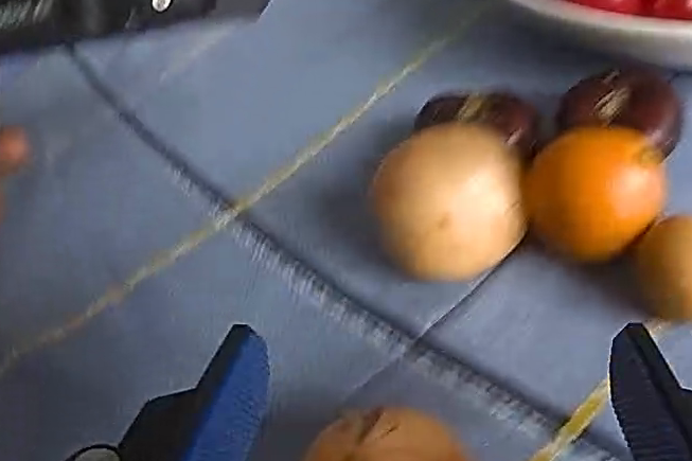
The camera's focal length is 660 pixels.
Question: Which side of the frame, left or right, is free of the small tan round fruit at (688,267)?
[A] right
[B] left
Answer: B

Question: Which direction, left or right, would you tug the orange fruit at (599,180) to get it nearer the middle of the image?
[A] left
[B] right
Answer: A

